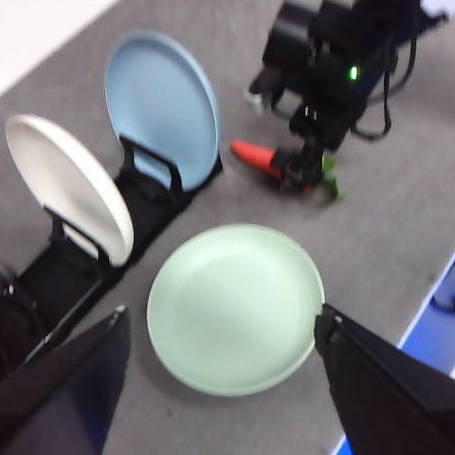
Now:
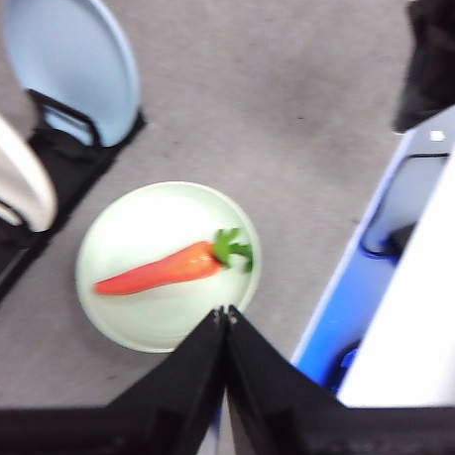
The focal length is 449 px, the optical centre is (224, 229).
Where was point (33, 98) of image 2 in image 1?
[122, 142]
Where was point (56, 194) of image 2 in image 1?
[133, 231]
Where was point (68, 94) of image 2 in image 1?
[155, 141]
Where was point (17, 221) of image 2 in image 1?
[97, 254]
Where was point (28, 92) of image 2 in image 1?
[119, 137]
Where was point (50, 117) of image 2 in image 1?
[136, 160]
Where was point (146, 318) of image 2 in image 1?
[208, 359]
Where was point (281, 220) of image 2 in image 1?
[351, 272]
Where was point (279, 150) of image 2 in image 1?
[353, 201]
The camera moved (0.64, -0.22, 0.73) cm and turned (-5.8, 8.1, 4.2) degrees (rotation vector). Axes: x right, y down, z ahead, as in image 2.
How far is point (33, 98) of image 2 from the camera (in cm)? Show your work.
Match in image 1: (122, 142)
Lens distortion: small
With the camera's turn undone = (122, 142) rotated by (5.8, -8.1, -4.2) degrees = (41, 99)
Shift in x = 41 - 33 = 8 px, too small to triangulate
Estimated depth ≈ 55.5 cm
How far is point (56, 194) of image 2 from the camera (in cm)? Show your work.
Match in image 1: (133, 231)
Lens distortion: small
With the camera's turn undone = (133, 231) rotated by (5.8, -8.1, -4.2) degrees = (63, 194)
Shift in x = 63 - 56 = 7 px, too small to triangulate
Estimated depth ≈ 56.3 cm
